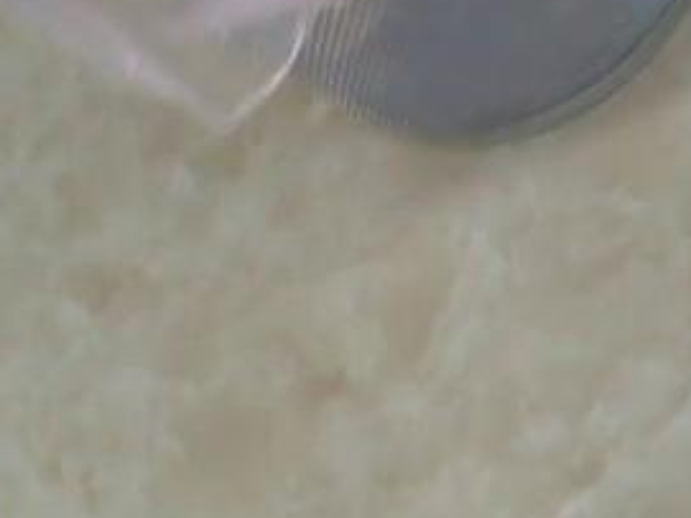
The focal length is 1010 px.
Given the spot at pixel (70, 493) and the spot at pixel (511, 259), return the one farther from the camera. the spot at pixel (70, 493)
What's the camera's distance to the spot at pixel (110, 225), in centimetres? 53.1 cm
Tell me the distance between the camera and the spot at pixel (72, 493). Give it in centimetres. 49.7 cm
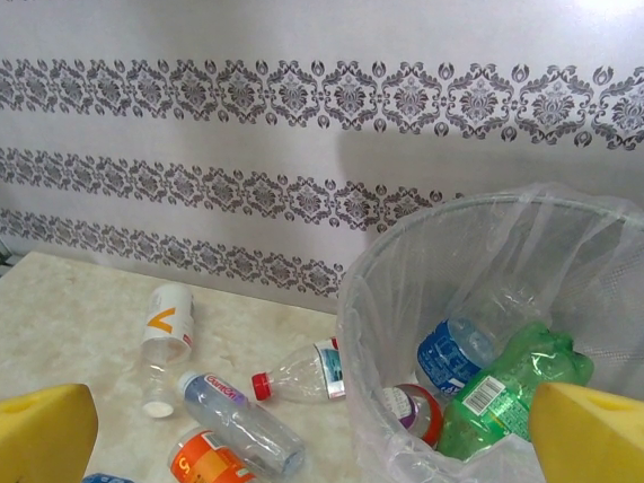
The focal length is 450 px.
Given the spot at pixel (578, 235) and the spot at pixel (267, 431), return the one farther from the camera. the spot at pixel (267, 431)
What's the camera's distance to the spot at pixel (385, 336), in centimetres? 37.6 cm
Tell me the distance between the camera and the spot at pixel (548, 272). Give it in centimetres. 40.0 cm
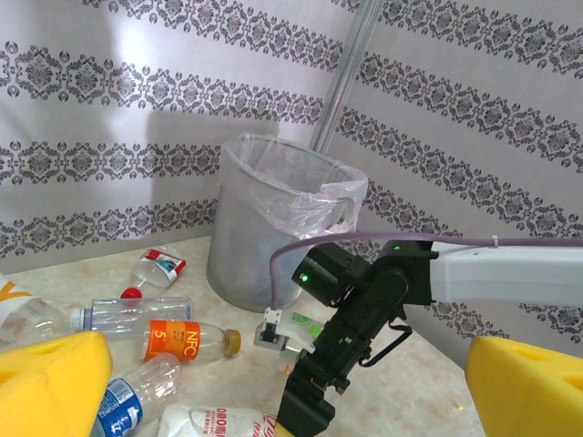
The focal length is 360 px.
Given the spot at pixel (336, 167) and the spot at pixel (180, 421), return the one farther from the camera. the spot at pixel (336, 167)
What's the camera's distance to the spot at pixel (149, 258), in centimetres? 69.3 cm
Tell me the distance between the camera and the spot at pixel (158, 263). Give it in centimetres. 68.0 cm
